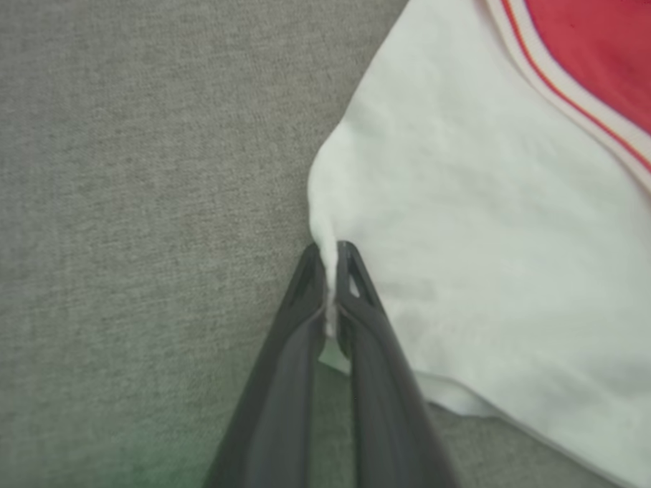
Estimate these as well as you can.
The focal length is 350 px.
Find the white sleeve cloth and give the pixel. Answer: <502, 256>
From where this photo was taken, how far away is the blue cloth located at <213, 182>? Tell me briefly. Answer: I can't answer that: there isn't a blue cloth in the photo.
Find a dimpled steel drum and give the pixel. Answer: There isn't a dimpled steel drum in this view.
